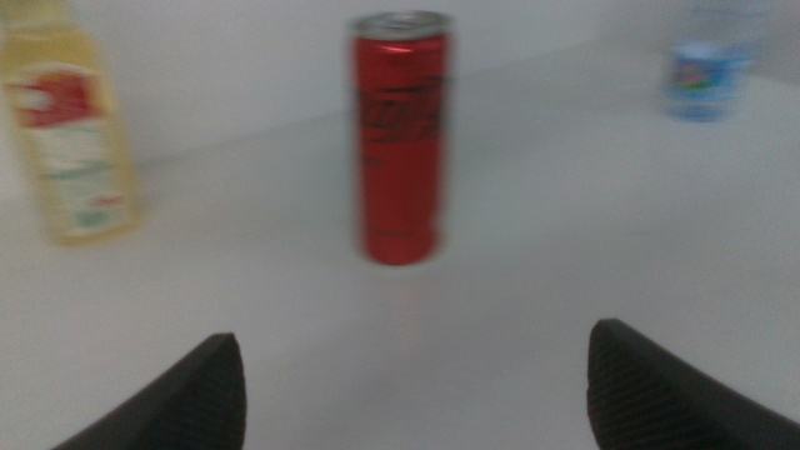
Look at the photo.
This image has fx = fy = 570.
(1) How far do I need to slide sideways to line up with the red can?
Solution: left 0.4 centimeters
(2) Looking at the wrist camera feed, what's the up/down separation between the red can and the gripper's pointing line?
Solution: up 0.9 centimeters
(3) what depth is the red can at
A. 61.4 centimeters B. 122.2 centimeters C. 15.5 centimeters D. 30.9 centimeters
Solution: D. 30.9 centimeters
